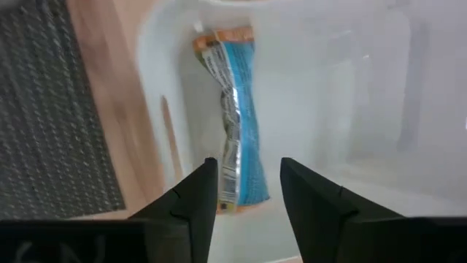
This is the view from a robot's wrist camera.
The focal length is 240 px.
**Question:** Where does the blue bar at (237, 124) sit laterally compared with the fingertips?
**Answer:** left by 0.3 inches

**Question:** By how much should the gripper move forward to bring its tips level with the blue bar at (237, 124)?
1) 7.0 inches 2) 2.0 inches 3) 3.8 inches
**Answer:** 2

**Question:** In the wrist image, what vertical offset does the blue bar at (237, 124) have from the end effector's pointing axis?
**Answer:** up by 0.2 inches

